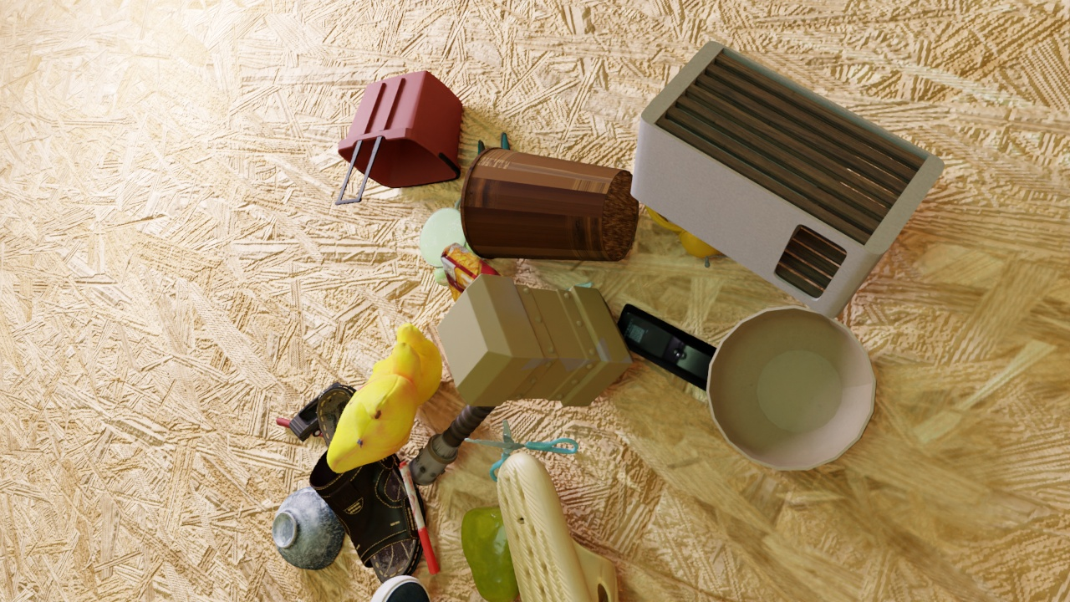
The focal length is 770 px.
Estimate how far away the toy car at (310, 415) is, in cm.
106.1
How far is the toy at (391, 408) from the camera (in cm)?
92.4
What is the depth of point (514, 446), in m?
0.848
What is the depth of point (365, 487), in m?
0.939
